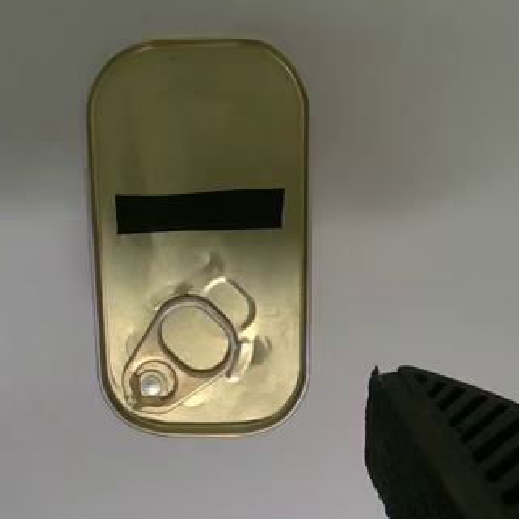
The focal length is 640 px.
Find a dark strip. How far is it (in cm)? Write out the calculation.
Pixel: (220, 210)
Endpoints: (115, 214), (282, 208)
Span in the image = √((282 − 115)² + (214 − 208)²) = 167 px
True span ≈ 4.3 cm
Depth = focal length × true span / span in the image = 640 × 4.3 / 167 = 16.5 cm
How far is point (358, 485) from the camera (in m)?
0.229
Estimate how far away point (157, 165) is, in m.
0.162
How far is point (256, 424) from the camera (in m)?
0.173
